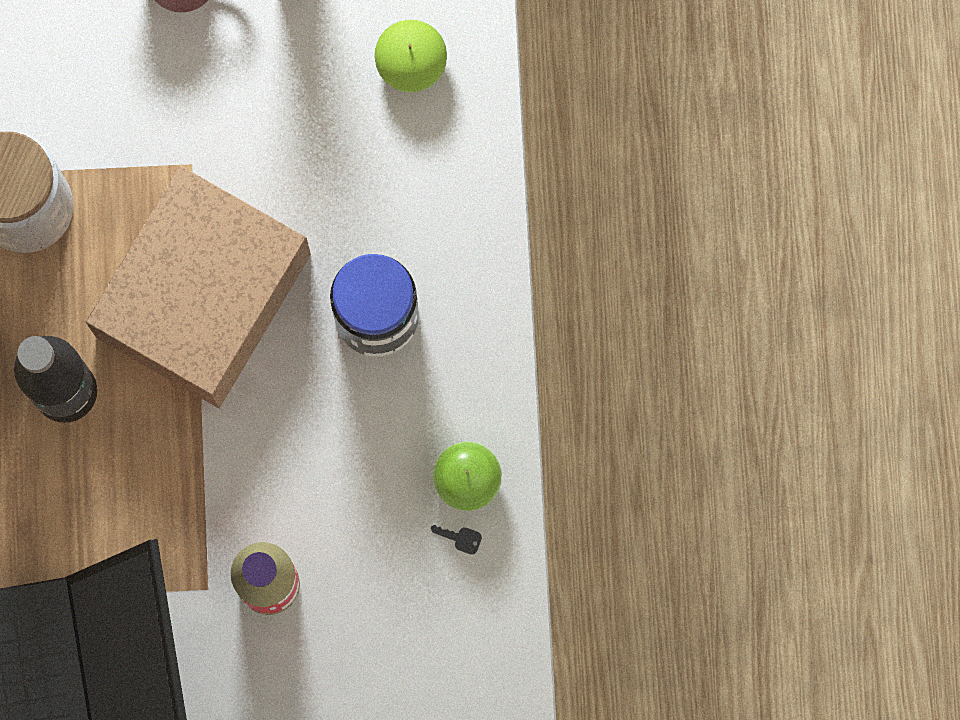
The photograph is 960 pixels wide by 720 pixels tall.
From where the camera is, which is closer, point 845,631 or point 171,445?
point 171,445

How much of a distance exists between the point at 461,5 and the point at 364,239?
24.3 cm

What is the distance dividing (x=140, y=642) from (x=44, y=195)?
1.349 ft

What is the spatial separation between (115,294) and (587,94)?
46.51 inches

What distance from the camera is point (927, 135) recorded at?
14.176 ft

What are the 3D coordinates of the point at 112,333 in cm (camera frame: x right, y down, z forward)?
(-33.4, -2.4, 326.7)

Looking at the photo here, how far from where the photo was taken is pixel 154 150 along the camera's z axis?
11.109 ft

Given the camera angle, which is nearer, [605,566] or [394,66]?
[394,66]

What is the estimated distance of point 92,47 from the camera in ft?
11.158

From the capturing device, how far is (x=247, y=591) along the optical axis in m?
3.203

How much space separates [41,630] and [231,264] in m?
0.380

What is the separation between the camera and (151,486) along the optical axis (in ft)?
10.951

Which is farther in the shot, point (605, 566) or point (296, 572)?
point (605, 566)

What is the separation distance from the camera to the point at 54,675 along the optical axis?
10.825ft

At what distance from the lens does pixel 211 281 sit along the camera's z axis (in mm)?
3274

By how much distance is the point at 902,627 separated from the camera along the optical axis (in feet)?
13.883

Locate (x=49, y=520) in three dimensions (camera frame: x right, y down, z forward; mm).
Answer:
(-399, 149, 3333)
